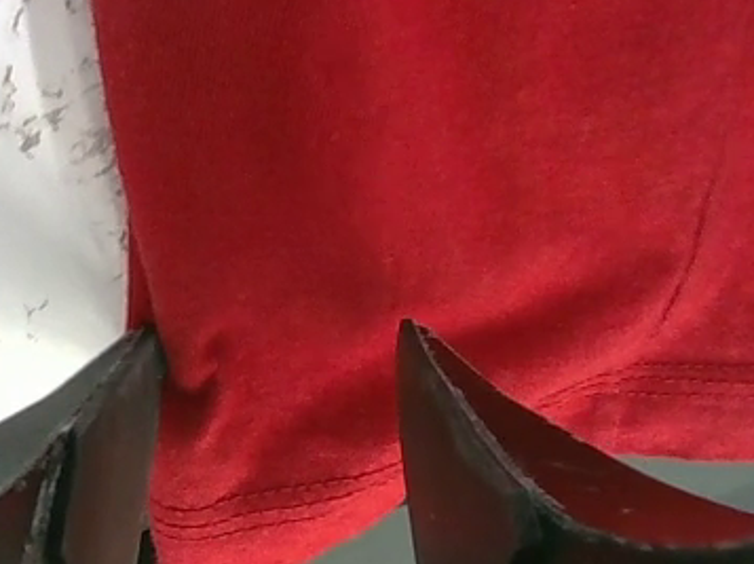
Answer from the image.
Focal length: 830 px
How far away along the pointing direction is the red cloth at pixel (529, 43) from the gripper fingertips?
Approx. 0.034 m.

Does the direction the gripper faces take it within 0.03 m of the red cloth at pixel (529, 43)? True or false?
False

